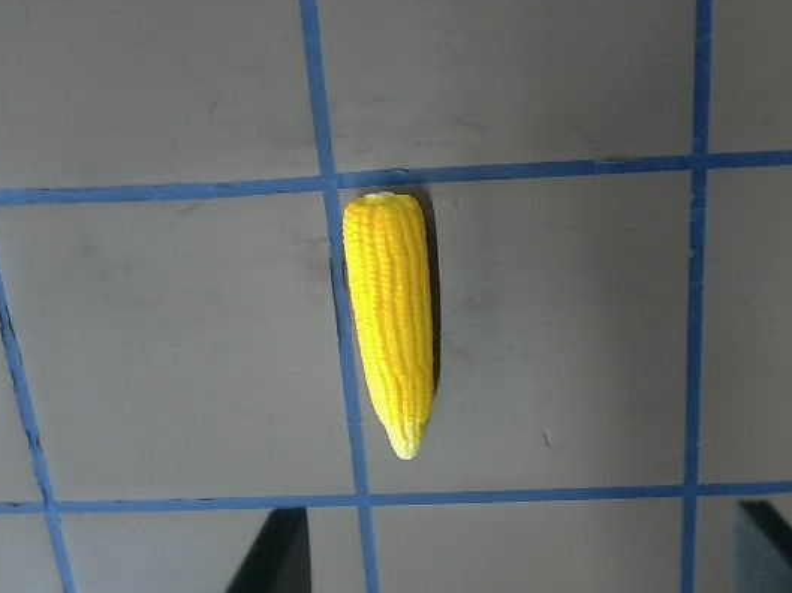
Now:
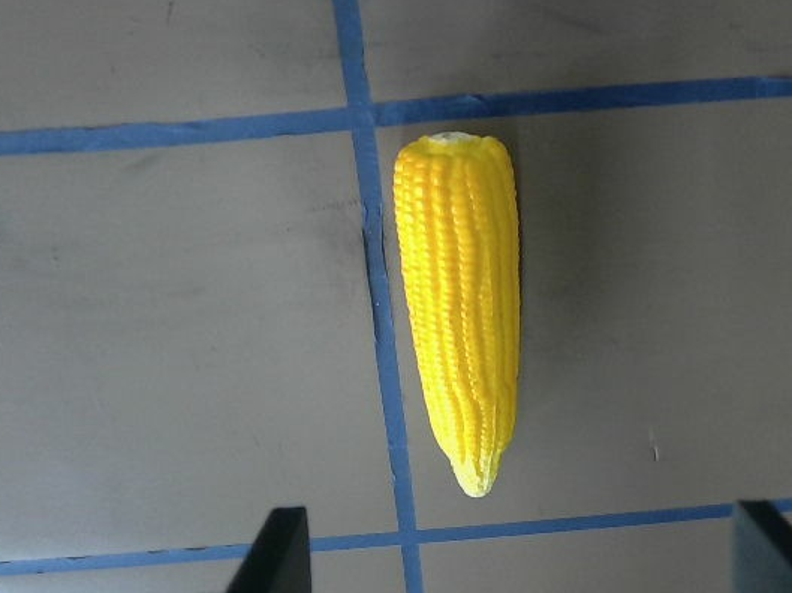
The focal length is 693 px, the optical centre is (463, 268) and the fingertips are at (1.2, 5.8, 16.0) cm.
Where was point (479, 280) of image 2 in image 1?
[394, 287]
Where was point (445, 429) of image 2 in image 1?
[378, 399]
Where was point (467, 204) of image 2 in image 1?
[385, 236]
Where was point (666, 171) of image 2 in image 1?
[537, 223]
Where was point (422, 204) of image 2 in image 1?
[357, 235]
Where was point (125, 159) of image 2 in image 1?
[177, 206]
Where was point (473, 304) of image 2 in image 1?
[391, 304]
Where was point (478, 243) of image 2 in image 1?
[393, 262]
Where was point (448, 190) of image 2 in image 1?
[372, 226]
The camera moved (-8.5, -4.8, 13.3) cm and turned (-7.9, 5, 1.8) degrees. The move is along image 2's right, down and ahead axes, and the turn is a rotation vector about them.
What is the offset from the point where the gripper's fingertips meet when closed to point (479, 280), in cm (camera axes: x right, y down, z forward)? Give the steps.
Same point in image 1: (394, 287)
Lens distortion: small
Corrected for the turn = (394, 287) rotated by (7.9, -5, -1.8) degrees = (331, 194)
Disparity in x = 331 - 479 = -148 px
Pixels from centre = 331 - 463 = -132 px
Depth = (focal length * move right - pixels from centre * move ahead) / disparity = (693 * (-8.5) - (-132) * 13.3) / (-148) = (-5890.5 - (-1755.6)) / (-148) = -4134.9 / (-148) = 27.9 cm
Right of the camera = (x - centre x) * depth / focal length = (479 - 463) * 27.9 / 693 = 0.6 cm
Down from the camera = (y - centre y) * depth / focal length = (280 - 268) * 27.9 / 693 = 0.5 cm
Offset = (right, down, depth) - fingertips = (0.6, 0.5, 27.9) - (1.2, 5.8, 16.0) = (-0.6, -5.3, 11.9) cm
Between the fingers? no
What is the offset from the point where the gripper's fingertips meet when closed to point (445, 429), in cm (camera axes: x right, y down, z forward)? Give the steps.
Same point in image 1: (378, 399)
Lens distortion: small
Corrected for the turn = (378, 399) rotated by (7.9, -5, -1.8) degrees = (320, 307)
Disparity in x = 320 - 445 = -125 px
Pixels from centre = 320 - 463 = -143 px
Depth = (focal length * move right - pixels from centre * move ahead) / disparity = (693 * (-8.5) - (-143) * 13.3) / (-125) = (-5890.5 - (-1901.9)) / (-125) = -3988.6 / (-125) = 31.9 cm
Right of the camera = (x - centre x) * depth / focal length = (445 - 463) * 31.9 / 693 = -0.8 cm
Down from the camera = (y - centre y) * depth / focal length = (429 - 268) * 31.9 / 693 = 7.4 cm
Offset = (right, down, depth) - fingertips = (-0.8, 7.4, 31.9) - (1.2, 5.8, 16.0) = (-2.0, 1.6, 15.9) cm
Between the fingers? no
